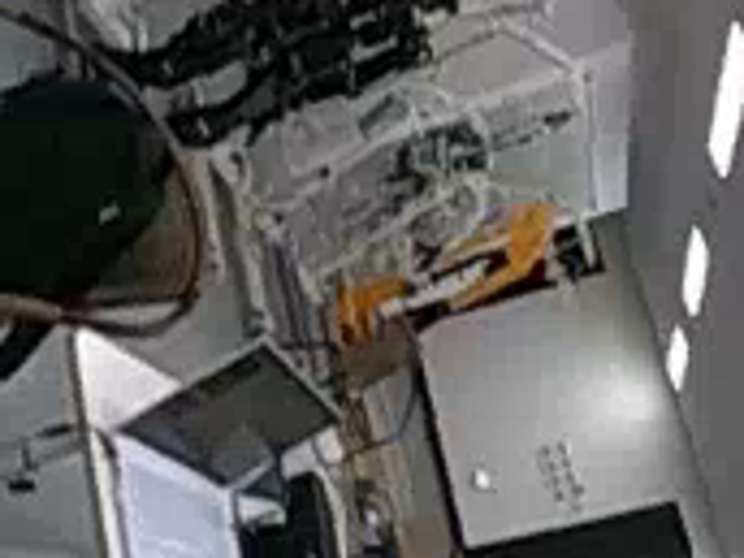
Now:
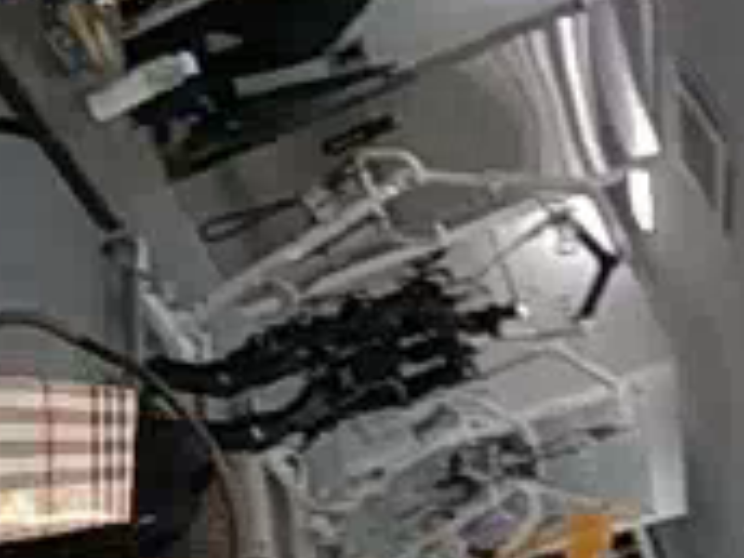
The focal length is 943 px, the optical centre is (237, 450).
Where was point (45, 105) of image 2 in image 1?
out of view
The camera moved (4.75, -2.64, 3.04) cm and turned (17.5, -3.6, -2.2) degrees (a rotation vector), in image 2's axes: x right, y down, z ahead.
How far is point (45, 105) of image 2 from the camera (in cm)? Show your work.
In image 1: out of view, so can't triangulate
Depth by eye ≈ 143.9 cm
